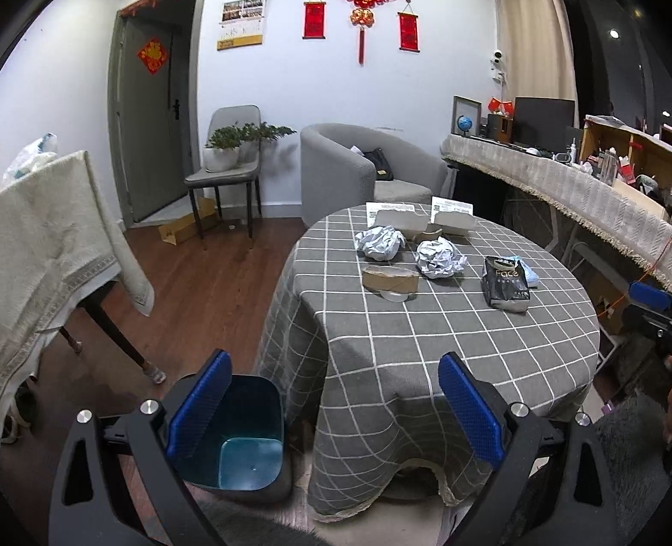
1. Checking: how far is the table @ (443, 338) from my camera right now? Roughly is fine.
I'd say 0.22 m.
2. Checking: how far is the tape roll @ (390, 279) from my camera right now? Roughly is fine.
I'd say 0.26 m.
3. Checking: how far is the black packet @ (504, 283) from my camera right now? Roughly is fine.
I'd say 0.26 m.
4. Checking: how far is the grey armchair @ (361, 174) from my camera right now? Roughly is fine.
I'd say 0.96 m.
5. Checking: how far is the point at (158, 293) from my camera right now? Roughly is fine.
I'd say 1.06 m.
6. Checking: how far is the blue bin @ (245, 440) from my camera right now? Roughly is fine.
I'd say 0.56 m.
